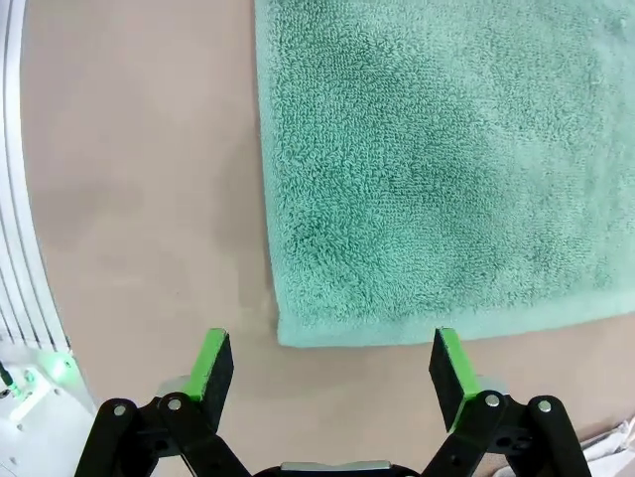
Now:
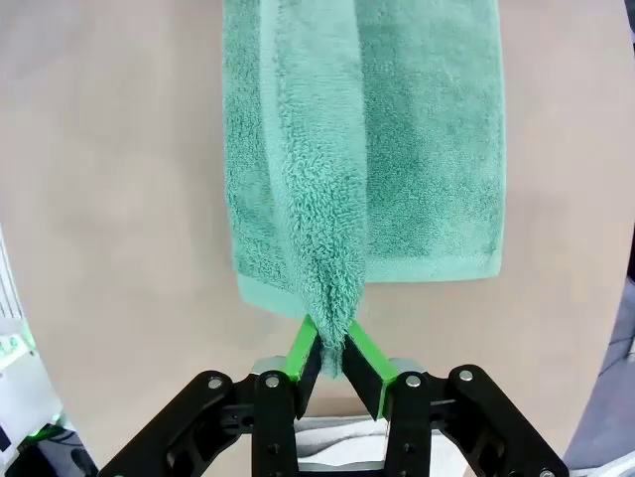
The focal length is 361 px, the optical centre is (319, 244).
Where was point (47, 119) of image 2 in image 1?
[182, 33]
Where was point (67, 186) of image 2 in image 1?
[229, 170]
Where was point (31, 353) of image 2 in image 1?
[55, 391]
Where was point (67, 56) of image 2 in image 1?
out of view
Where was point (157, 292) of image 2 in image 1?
[396, 357]
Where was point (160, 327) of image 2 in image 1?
[382, 402]
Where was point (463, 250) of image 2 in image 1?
out of view
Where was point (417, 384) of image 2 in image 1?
on the gripper
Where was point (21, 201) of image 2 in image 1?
[93, 192]
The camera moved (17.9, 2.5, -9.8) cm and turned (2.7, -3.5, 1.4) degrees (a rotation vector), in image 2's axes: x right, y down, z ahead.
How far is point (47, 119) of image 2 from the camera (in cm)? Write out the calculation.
Match in image 1: (182, 33)
Lens distortion: too large to triangulate
Depth ≈ 23.0 cm
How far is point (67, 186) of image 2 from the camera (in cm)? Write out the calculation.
Match in image 1: (229, 170)
Lens distortion: too large to triangulate
Depth ≈ 24.5 cm
